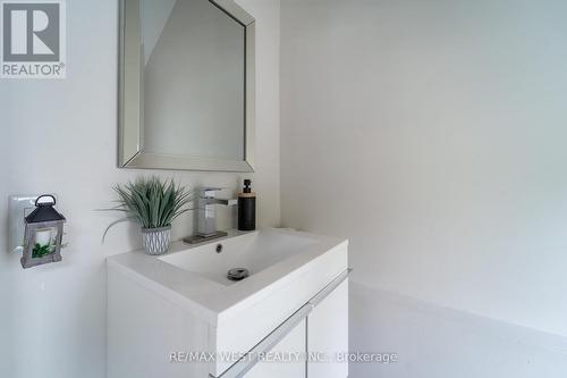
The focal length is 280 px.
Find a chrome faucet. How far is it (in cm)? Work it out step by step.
Pixel: (208, 216)
Endpoints: (201, 241), (216, 187)
Size in pixels = √((216 − 201)² + (241 − 187)²) = 56 px
Real size ≈ 16.3 cm
Depth = focal length × real size / size in pixels = 280 × 16.3 / 56 = 81.5 cm
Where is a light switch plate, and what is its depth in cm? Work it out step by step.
Pixel: (17, 219)
Endpoints: (11, 251), (24, 195)
Size in pixels = √((24 − 11)² + (251 − 195)²) = 57 px
Real size ≈ 10.9 cm
Depth = focal length × real size / size in pixels = 280 × 10.9 / 57 = 53.5 cm
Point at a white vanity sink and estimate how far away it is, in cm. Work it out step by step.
Pixel: (240, 254)
Endpoints: (160, 259), (318, 241)
Size in pixels = √((318 − 160)² + (259 − 241)²) = 159 px
Real size ≈ 49.4 cm
Depth = focal length × real size / size in pixels = 280 × 49.4 / 159 = 87.0 cm
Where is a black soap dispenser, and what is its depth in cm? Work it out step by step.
Pixel: (247, 208)
Endpoints: (246, 229), (247, 178)
Size in pixels = √((247 − 246)² + (229 − 178)²) = 51 px
Real size ≈ 17.1 cm
Depth = focal length × real size / size in pixels = 280 × 17.1 / 51 = 93.9 cm
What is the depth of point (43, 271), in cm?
56.5
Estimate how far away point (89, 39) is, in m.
0.618
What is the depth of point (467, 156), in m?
0.824
